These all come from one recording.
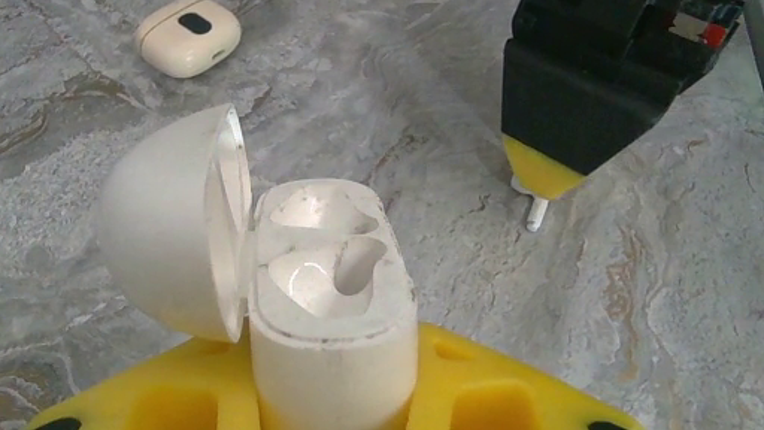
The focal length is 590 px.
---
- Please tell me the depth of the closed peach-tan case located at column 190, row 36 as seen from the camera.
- 304 millimetres
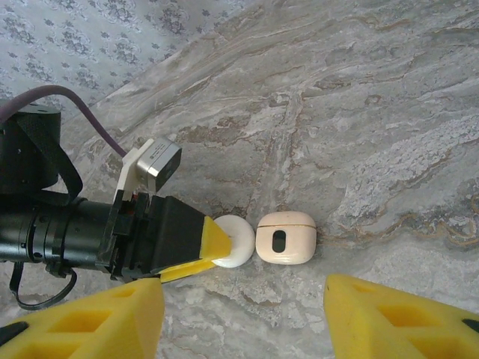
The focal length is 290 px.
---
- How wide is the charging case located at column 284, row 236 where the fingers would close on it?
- 50 millimetres
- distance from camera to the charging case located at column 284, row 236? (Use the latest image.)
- 243 millimetres
